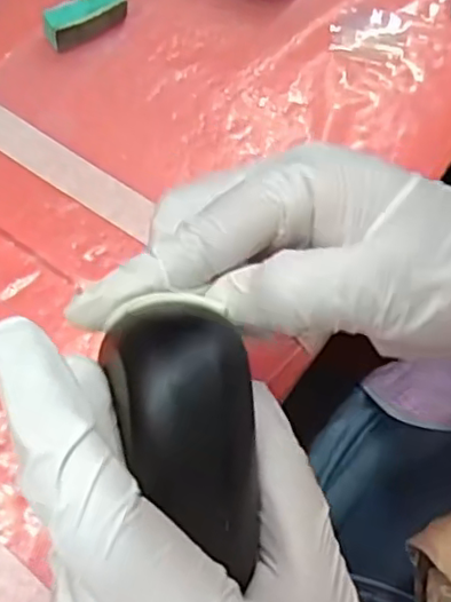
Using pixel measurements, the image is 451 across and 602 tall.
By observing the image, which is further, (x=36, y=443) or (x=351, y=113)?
(x=351, y=113)

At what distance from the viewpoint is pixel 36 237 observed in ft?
1.007

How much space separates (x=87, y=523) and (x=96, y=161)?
0.225 m

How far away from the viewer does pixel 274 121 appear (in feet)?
1.113

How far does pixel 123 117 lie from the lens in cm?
33.2

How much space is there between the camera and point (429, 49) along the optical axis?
36.4 cm

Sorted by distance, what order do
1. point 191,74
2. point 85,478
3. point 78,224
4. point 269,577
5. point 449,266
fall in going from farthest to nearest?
point 191,74
point 78,224
point 449,266
point 269,577
point 85,478

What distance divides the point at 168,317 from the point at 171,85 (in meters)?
0.196

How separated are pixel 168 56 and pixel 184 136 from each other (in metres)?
0.047

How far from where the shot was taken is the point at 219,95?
34.0 centimetres

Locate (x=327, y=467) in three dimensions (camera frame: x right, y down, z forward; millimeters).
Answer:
(62, 100, 424)

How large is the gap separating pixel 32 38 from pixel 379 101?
17.5 cm

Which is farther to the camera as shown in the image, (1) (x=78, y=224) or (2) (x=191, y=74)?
(2) (x=191, y=74)

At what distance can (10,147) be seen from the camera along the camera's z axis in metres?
0.321

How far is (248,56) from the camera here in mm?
350

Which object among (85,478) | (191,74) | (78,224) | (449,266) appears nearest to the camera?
(85,478)

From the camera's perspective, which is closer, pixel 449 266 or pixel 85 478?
pixel 85 478

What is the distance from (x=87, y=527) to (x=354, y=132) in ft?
0.867

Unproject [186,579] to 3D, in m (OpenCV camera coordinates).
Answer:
(-0.007, 0.051, 0.128)

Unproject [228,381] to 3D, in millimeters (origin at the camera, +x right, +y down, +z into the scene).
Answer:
(1, 19, 164)

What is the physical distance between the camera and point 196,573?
13.1 cm

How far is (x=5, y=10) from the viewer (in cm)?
34.4

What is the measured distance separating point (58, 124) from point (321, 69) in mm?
134
